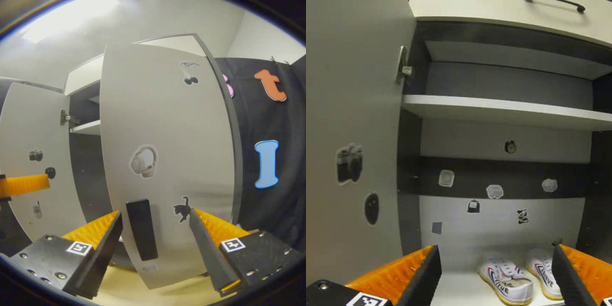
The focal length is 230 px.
**Question:** Tell me the distance from the camera to the bottom shelf at pixel column 471, row 295. Write numbers in words.
**Answer:** Four hundred two millimetres.

**Question:** What's the distance to the shoe cabinet at pixel column 513, row 1 from the camera position? Write numbers in words.
**Answer:** Two hundred ninety-nine millimetres.

**Question:** Could you tell me how far apart the shoe cabinet at pixel column 513, row 1 and the dark handle at pixel column 555, row 1 really are? Write numbers in words.
**Answer:** Eighty-two millimetres.

**Question:** Has point column 511, row 96 got more than 310 millimetres of space between it and the camera? Return a boolean.
**Answer:** True

**Question:** Estimate depth: point column 425, row 184. Write numbers in words.
**Answer:** Five hundred ninety-seven millimetres.

**Question:** How distant is the bottom shelf at pixel column 471, row 295 from point column 513, row 158? Write numbers in words.
**Answer:** Four hundred seven millimetres.

**Question:** Please give distance of point column 592, row 243 from point column 520, row 122. Write numbers in words.
**Answer:** Four hundred thirty millimetres.

